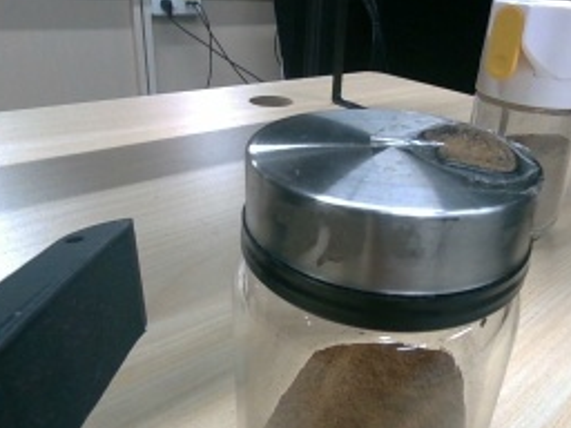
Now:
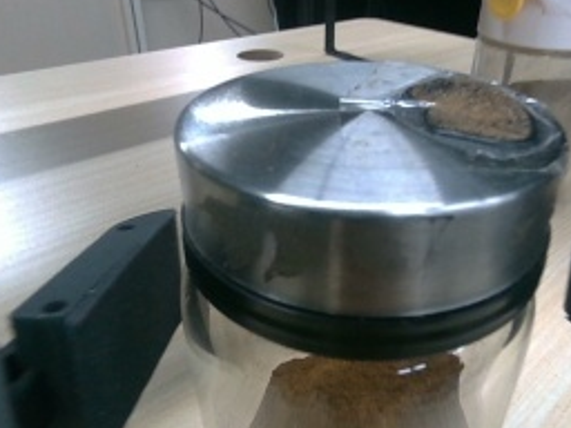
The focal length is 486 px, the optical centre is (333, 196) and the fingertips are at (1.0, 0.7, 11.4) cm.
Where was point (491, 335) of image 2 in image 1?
[485, 314]
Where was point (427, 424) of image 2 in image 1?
[434, 393]
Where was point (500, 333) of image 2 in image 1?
[493, 313]
